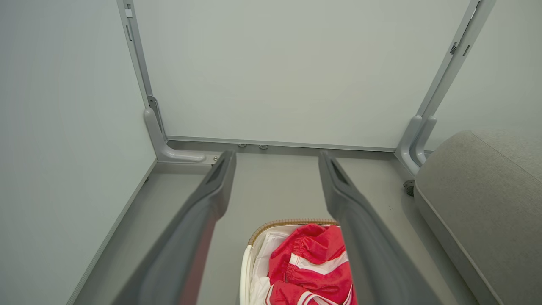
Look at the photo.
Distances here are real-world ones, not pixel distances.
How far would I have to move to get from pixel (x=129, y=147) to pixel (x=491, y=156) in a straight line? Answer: 0.875 meters
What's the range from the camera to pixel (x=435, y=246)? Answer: 0.595 meters
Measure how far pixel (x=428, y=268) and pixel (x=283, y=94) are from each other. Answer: 0.664 meters
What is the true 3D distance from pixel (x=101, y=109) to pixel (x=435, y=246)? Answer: 0.940 meters
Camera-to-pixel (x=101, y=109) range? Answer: 0.418 meters
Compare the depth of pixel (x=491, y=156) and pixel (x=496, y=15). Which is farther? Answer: Pixel (x=496, y=15)
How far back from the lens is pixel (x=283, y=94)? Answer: 0.708 meters
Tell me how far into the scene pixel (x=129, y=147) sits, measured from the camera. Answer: 0.527 meters
